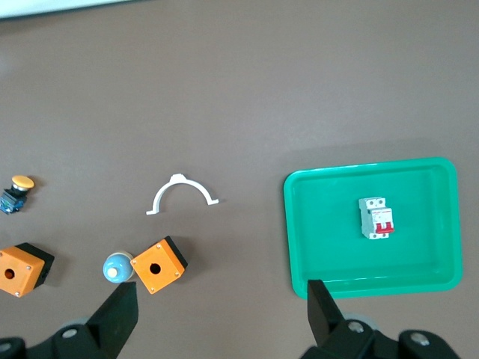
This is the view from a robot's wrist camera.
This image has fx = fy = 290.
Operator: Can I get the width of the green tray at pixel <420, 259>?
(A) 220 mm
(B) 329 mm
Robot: (B)
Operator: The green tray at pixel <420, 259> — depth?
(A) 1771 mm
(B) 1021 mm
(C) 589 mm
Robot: (C)
